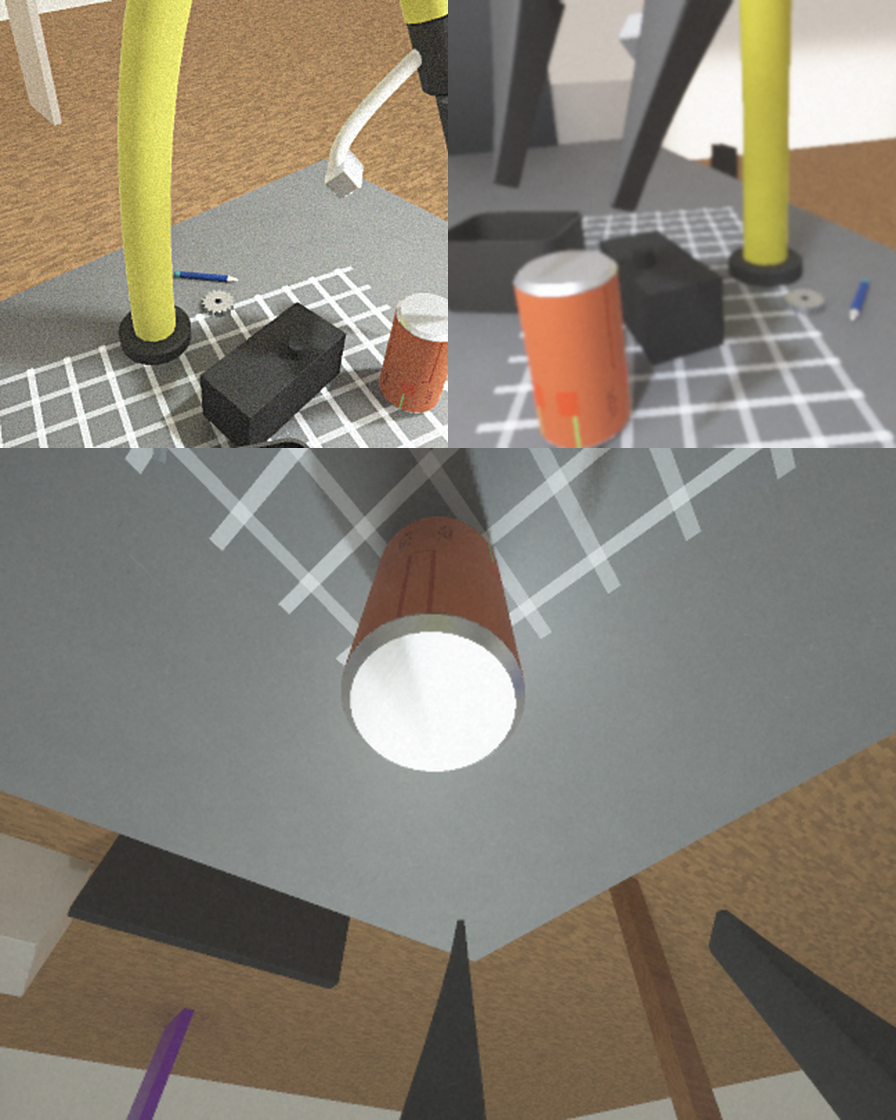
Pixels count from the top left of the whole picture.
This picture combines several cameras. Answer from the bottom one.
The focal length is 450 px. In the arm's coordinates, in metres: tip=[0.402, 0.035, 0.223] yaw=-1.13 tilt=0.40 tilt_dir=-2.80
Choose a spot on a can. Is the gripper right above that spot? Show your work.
Can: at (435, 652)
Where the gripper would land: (521, 652)
Offset right in the picture ≈ -0.049 m
Offset up in the picture ≈ 0.064 m
Picture right, in the arm's axes = (cos(yaw), sin(yaw)) = (cos(-1.13), sin(-1.13)) = (0.427, -0.904)
Picture up, in the arm's axes = (-sin(yaw), cos(yaw)) = (0.904, 0.427)
Move = offset right × picture right + offset up × picture up = -0.049 × (0.427, -0.904) + 0.064 × (0.904, 0.427) = (0.037, 0.072) m
Goal = tip + move = (0.402, 0.035) + (0.037, 0.072) = (0.439, 0.107) m
Distance to move = √(0.037² + 0.072²) = 0.081 m
Lined up (within 0.02 m)? 0.081 ≥ 0.02, so no
